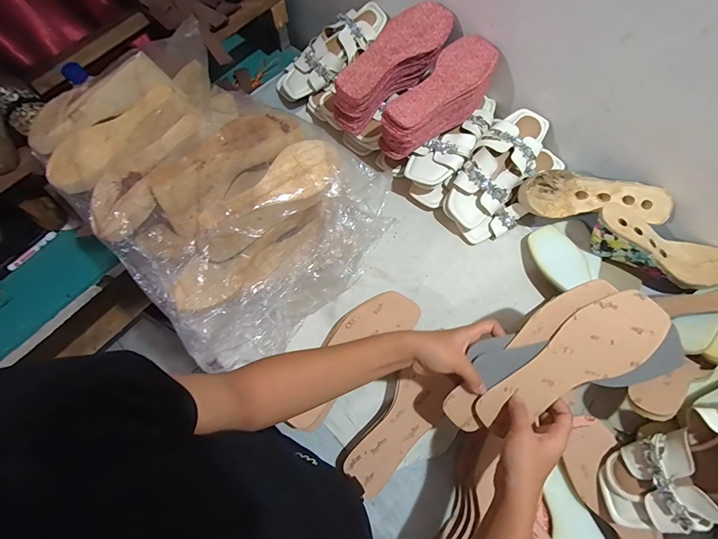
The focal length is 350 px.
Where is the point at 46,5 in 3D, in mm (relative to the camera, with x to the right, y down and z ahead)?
(-667, -564, 761)

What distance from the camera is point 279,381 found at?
39.4cm

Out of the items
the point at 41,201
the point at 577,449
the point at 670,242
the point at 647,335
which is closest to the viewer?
the point at 647,335

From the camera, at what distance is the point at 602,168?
0.615m

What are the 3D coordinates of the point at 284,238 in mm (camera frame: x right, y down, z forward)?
(-113, -47, 539)

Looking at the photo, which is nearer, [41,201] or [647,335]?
[647,335]

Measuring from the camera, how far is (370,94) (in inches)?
23.53

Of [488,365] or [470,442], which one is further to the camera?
[470,442]

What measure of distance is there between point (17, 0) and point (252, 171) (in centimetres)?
71.6

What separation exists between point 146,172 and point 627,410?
752 millimetres

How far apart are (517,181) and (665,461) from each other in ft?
1.431

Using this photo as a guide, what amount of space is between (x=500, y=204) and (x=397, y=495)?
19.14 inches

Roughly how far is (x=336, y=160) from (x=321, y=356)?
0.260 metres

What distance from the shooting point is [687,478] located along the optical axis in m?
0.394

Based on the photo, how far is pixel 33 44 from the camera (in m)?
0.836

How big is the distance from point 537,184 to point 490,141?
0.115 m

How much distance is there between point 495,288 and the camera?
1.991ft

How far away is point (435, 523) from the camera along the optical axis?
496 mm

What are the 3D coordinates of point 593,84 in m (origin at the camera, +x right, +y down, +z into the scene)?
(0.360, -0.285, 0.533)

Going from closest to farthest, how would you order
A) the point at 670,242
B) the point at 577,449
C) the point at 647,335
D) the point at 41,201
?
the point at 647,335 → the point at 577,449 → the point at 670,242 → the point at 41,201

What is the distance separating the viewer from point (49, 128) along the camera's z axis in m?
0.499

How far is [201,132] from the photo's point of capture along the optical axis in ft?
1.555

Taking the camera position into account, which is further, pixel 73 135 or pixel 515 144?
pixel 515 144
